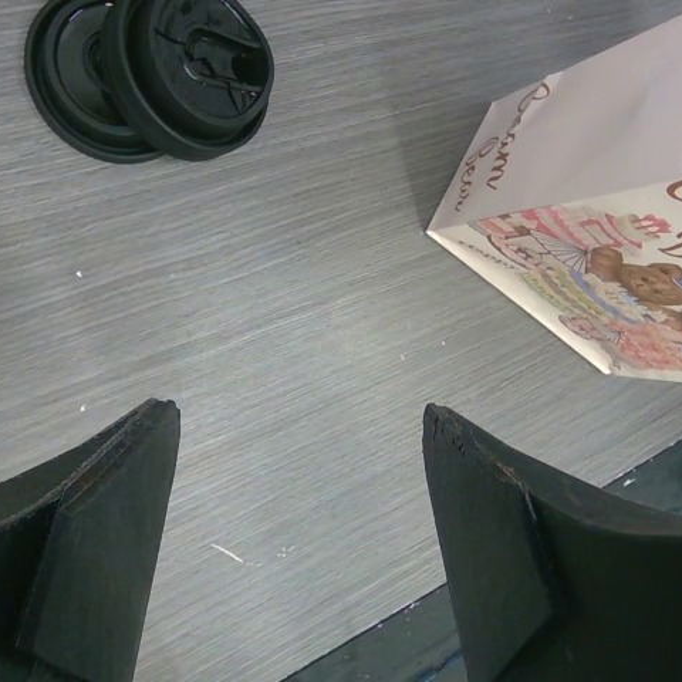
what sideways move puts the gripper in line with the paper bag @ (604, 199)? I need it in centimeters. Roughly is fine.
Approximately 14cm right.
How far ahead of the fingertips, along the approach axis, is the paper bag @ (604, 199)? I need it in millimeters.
Approx. 131mm.
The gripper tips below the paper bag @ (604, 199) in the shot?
Yes.
